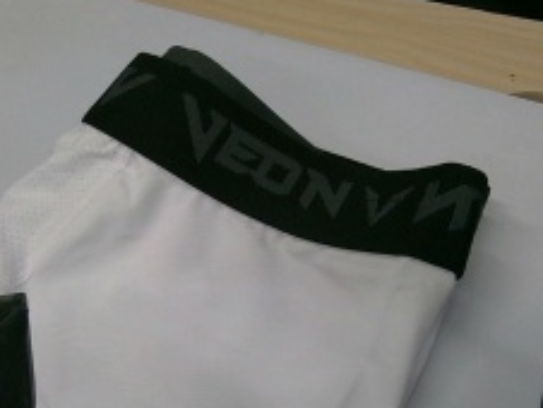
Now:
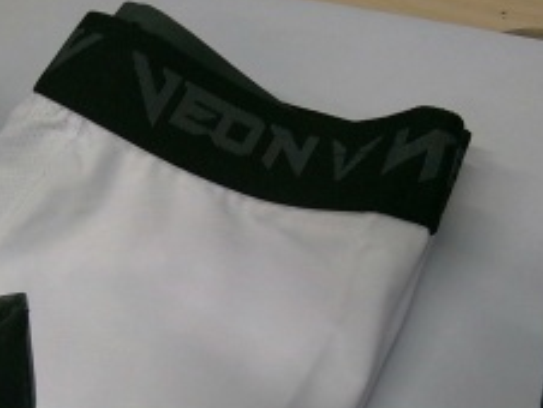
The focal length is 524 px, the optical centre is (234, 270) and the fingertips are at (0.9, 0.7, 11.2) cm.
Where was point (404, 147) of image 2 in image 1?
[435, 199]
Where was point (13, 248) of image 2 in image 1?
[57, 269]
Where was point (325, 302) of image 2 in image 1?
[357, 337]
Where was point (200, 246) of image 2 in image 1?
[238, 277]
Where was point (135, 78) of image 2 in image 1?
[184, 117]
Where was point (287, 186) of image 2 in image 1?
[323, 226]
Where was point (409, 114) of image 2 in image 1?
[439, 168]
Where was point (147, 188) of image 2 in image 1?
[191, 220]
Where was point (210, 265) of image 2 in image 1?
[246, 296]
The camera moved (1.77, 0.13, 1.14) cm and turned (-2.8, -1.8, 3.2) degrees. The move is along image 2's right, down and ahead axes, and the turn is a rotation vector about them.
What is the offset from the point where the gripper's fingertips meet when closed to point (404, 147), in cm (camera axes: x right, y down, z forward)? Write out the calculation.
In image 1: (435, 199)
Lens distortion: small
With the camera's turn undone = (435, 199) rotated by (2.8, 1.8, -3.2) degrees = (451, 160)
Disparity in x = 451 − 404 = 47 px
Pixels from centre = 451 − 234 = 217 px
Depth = (focal length × move right − pixels from centre × move ahead) ÷ disparity = (524 × 1.77 − 217 × 1.14) ÷ 47 = (927.48 − 247.38) ÷ 47 = 680.1 ÷ 47 = 14.5 cm
Right of the camera = (x − centre x) × depth ÷ focal length = (404 − 234) × 14.5 ÷ 524 = 4.7 cm
Down from the camera = (y − centre y) × depth ÷ focal length = (147 − 270) × 14.5 ÷ 524 = -3.4 cm
Offset = (right, down, depth) − fingertips = (4.7, -3.4, 14.5) − (0.9, 0.7, 11.2) = (3.8, -4.1, 3.3) cm
Would closing now pinch that exact spot? no
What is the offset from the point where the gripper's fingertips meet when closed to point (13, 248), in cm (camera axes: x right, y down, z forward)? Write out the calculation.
In image 1: (57, 269)
Lens distortion: small
With the camera's turn undone = (57, 269) rotated by (2.8, 1.8, -3.2) degrees = (75, 253)
Disparity in x = 75 − 13 = 62 px
Pixels from centre = 75 − 234 = -159 px
Depth = (focal length × move right − pixels from centre × move ahead) ÷ disparity = (524 × 1.77 − (-159) × 1.14) ÷ 62 = (927.48 − (-181.26)) ÷ 62 = 1108.74 ÷ 62 = 17.9 cm
Right of the camera = (x − centre x) × depth ÷ focal length = (13 − 234) × 17.9 ÷ 524 = -7.5 cm
Down from the camera = (y − centre y) × depth ÷ focal length = (248 − 270) × 17.9 ÷ 524 = -0.8 cm
Offset = (right, down, depth) − fingertips = (-7.5, -0.8, 17.9) − (0.9, 0.7, 11.2) = (-8.4, -1.5, 6.7) cm
Would closing now pinch that exact spot? no
